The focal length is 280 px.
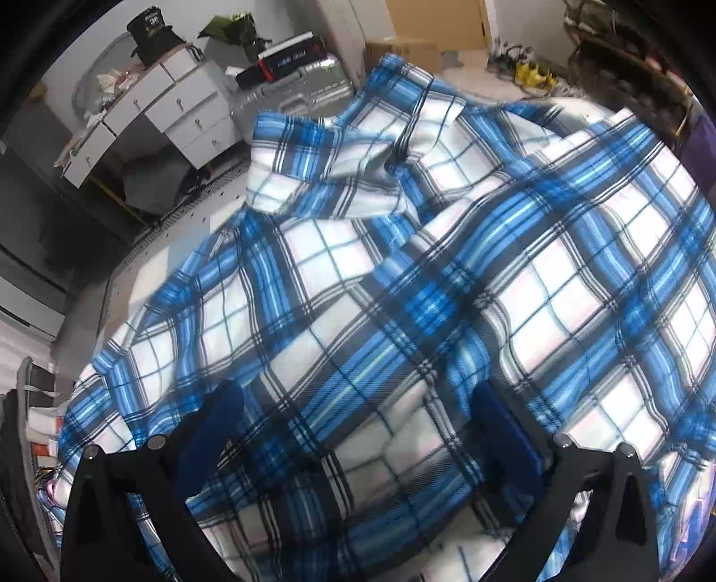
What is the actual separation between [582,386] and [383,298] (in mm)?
99

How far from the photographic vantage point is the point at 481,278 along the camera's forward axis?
114 mm

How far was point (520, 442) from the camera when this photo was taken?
64 millimetres

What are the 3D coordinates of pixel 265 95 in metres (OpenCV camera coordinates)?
(-0.324, -0.717, 0.693)

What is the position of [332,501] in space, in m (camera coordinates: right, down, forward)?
(-0.012, 0.085, 0.096)

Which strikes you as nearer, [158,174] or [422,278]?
[422,278]

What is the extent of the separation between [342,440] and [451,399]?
0.049 m

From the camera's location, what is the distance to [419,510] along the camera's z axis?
0.273 feet

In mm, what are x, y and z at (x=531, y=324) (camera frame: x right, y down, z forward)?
(72, 9, 98)

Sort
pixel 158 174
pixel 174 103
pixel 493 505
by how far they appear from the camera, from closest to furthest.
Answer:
1. pixel 493 505
2. pixel 174 103
3. pixel 158 174

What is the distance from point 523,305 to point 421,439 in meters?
0.070

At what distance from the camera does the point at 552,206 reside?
11.0cm

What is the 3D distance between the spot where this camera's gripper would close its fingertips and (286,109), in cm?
96.9

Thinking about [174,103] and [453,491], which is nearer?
[453,491]

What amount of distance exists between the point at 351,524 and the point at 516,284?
126mm

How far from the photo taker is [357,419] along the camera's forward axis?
10.9 cm

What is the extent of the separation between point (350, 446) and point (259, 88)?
1.068 m

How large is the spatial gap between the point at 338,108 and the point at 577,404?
1030 mm

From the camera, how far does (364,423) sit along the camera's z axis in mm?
108

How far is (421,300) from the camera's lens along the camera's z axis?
4.75 inches

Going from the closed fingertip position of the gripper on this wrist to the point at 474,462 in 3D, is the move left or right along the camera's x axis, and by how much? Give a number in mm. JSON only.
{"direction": "right", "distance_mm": 44}

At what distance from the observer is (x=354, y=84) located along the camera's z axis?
71.9 cm

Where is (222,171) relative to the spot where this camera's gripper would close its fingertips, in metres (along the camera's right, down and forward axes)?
(-0.653, -0.663, 0.936)

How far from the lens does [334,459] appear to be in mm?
105

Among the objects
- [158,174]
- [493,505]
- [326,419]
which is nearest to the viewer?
[493,505]

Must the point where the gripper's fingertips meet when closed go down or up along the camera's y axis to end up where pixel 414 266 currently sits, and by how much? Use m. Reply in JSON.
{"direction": "up", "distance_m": 0.053}

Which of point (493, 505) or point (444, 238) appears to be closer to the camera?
point (493, 505)
